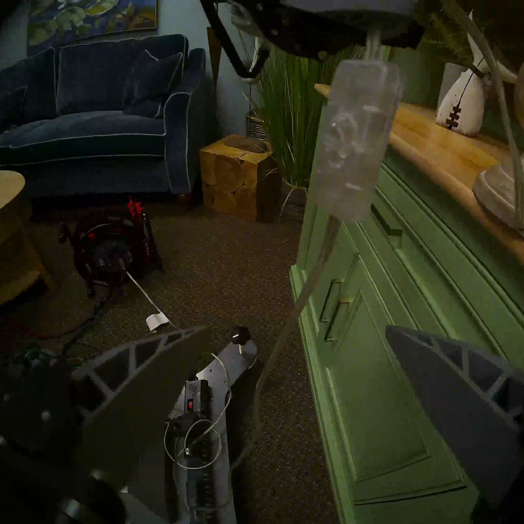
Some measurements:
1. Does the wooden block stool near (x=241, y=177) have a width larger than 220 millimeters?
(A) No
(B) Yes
(B)
